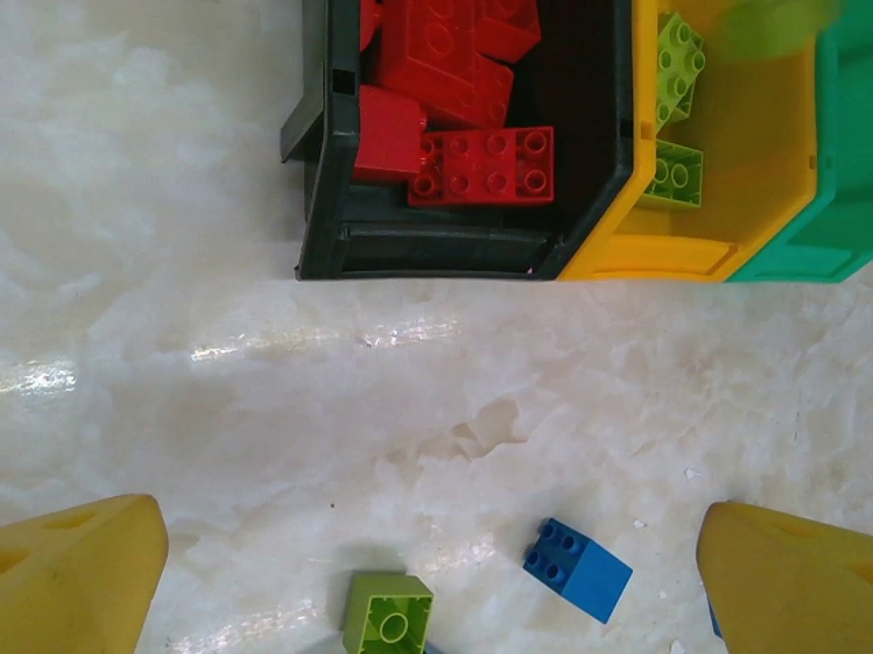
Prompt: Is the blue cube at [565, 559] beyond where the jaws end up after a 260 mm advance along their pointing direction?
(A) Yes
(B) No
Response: (B)

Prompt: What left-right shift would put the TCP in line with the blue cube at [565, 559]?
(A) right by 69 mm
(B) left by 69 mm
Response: (A)

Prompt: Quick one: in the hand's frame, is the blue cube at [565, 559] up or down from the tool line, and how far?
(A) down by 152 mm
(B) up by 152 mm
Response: (A)

